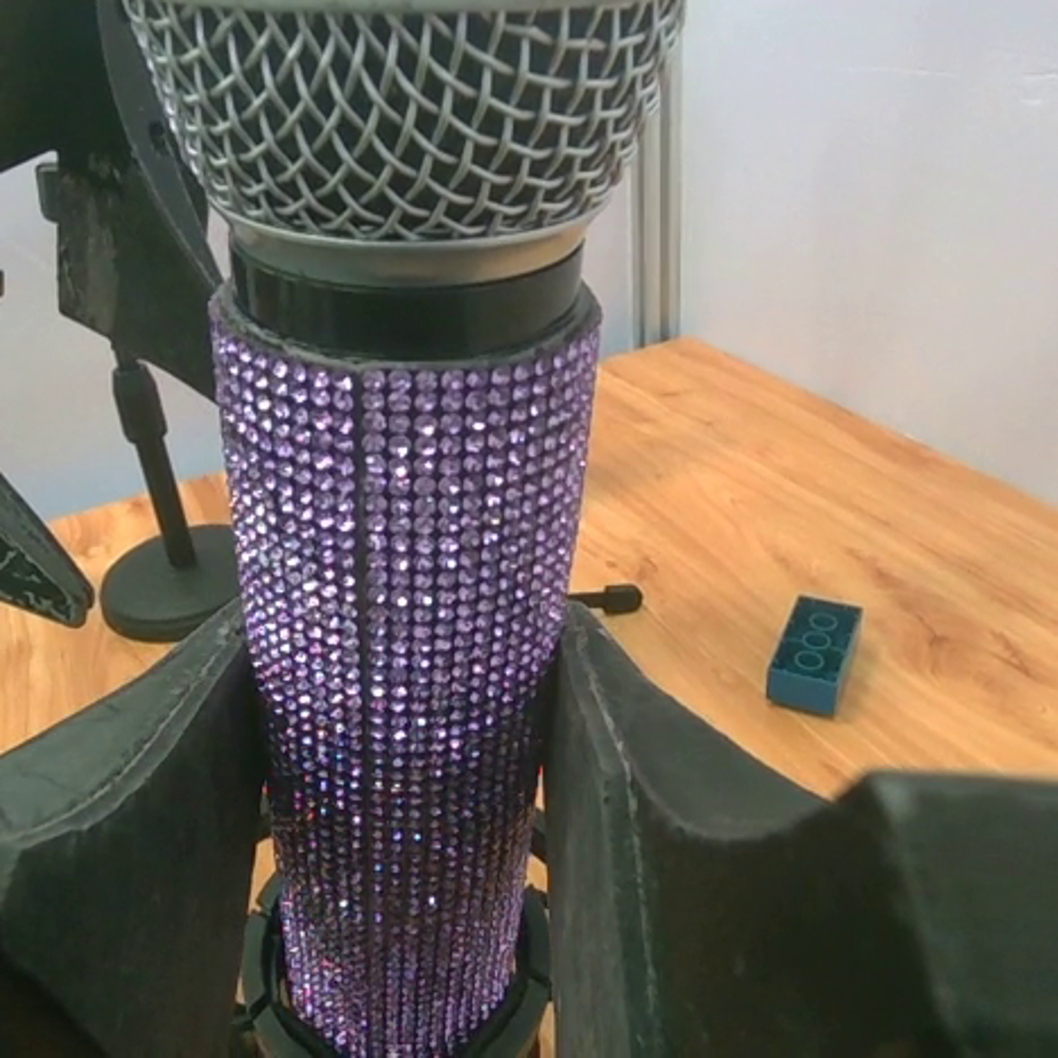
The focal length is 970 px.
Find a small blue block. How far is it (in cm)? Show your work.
Position in the image: (819, 638)
Endpoints: (779, 644), (848, 664)
Span in the image = sqrt((848 - 779)^2 + (664 - 644)^2) = 72 px
Real span ≈ 3.2 cm
Distance from the camera = focal length * real span / span in the image = 970 * 3.2 / 72 = 43.1 cm
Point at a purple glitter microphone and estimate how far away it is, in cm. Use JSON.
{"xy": [405, 109], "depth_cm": 7.1}
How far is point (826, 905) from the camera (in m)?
0.032
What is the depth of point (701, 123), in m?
0.774
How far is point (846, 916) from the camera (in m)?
0.032
